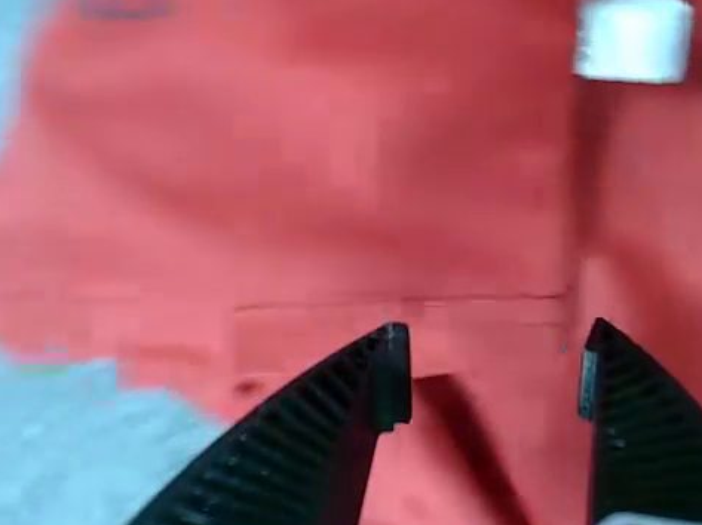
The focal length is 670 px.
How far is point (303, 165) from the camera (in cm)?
15.9
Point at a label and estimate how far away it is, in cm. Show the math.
Pixel: (634, 36)
Edge pixels: (576, 32), (691, 39)
Size in the image = sqrt((691 - 576)^2 + (39 - 32)^2) = 115 px
Real size ≈ 2.4 cm
Distance from the camera = focal length * real size / size in the image = 670 * 2.4 / 115 = 14.0 cm
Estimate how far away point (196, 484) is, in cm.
8.8
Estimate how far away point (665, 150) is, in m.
0.152
